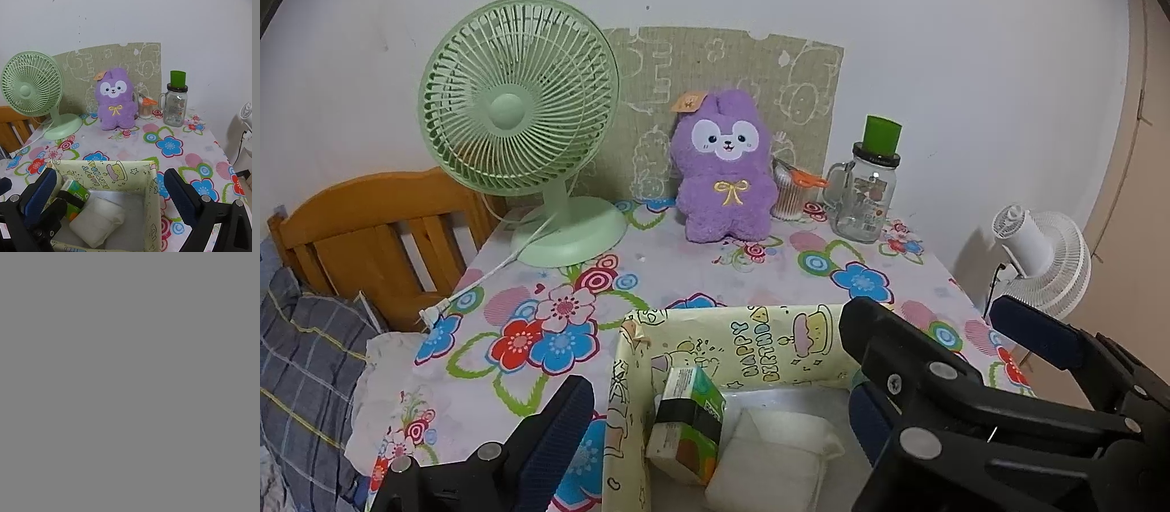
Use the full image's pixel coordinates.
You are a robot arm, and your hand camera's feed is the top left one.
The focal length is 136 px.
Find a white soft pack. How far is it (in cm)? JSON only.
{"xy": [99, 220], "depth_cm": 19.0}
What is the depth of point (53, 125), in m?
0.509
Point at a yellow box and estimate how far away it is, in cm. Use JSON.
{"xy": [152, 198], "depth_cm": 16.6}
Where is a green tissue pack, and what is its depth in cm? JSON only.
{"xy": [75, 192], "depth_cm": 23.1}
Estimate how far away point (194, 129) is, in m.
0.407
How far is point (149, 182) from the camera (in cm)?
19.8
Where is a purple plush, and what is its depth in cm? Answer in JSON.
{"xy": [116, 100], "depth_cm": 43.2}
